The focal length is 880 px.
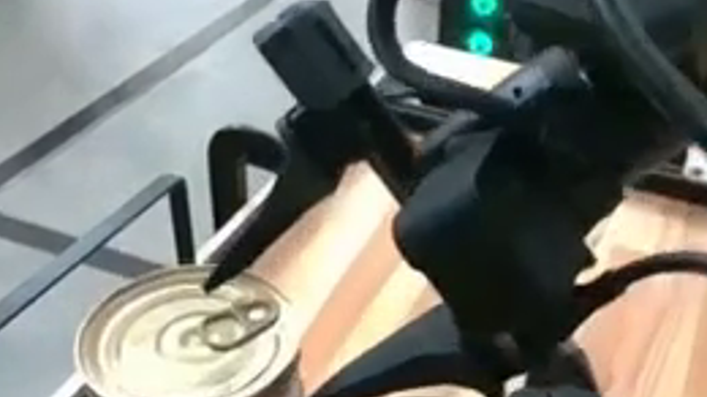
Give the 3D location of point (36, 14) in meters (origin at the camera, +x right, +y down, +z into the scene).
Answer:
(-1.109, -0.644, 3.387)

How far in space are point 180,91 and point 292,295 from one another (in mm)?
2352

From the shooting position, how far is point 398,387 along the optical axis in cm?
33.9

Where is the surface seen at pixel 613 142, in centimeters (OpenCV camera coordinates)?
(8.6, -1.8, 28.4)

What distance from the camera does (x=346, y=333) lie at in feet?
2.032

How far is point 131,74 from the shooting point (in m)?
3.003

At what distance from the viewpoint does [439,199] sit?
0.283 meters

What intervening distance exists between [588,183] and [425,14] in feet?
10.463

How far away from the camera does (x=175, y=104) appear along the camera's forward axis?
285.1 centimetres

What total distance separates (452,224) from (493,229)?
1.3cm

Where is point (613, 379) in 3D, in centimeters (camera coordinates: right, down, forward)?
(17.6, 12.2, 57.4)

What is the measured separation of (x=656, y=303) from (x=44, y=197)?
2.060 m

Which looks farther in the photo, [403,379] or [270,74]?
[270,74]

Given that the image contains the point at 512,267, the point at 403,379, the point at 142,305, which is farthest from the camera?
the point at 142,305

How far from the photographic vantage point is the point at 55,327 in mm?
1997

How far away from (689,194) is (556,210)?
51.9 centimetres

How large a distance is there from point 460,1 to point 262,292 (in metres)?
2.186

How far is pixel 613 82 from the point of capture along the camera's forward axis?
27.1cm

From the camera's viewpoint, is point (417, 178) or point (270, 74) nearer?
point (417, 178)

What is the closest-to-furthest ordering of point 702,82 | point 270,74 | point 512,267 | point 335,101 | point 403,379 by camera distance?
point 702,82, point 512,267, point 335,101, point 403,379, point 270,74

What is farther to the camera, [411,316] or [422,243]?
[411,316]

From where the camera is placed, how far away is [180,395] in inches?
13.32

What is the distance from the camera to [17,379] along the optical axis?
187.0cm
